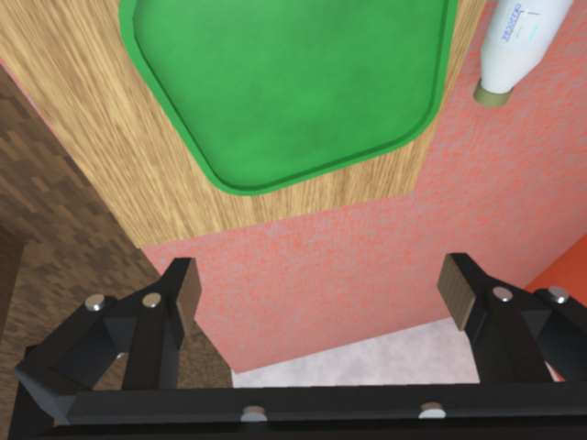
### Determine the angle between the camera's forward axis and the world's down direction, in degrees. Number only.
55

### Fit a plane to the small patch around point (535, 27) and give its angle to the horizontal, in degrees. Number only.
25

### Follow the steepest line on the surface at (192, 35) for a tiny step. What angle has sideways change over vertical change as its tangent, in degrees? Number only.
90

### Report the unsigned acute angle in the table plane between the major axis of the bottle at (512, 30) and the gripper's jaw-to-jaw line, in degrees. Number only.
87

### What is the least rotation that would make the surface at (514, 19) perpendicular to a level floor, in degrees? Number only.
27

